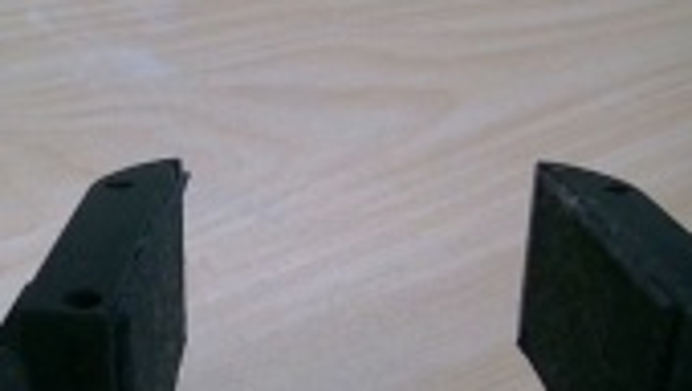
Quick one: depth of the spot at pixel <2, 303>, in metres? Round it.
Close to 0.19 metres.

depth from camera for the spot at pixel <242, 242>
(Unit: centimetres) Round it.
Close to 22 centimetres.

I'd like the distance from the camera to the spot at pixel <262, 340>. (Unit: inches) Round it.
8 inches or so.

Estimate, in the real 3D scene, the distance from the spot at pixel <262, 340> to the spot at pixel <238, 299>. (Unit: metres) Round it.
About 0.01 metres.

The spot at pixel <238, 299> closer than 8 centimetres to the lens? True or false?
False.

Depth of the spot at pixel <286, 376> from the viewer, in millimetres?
Around 197 millimetres.

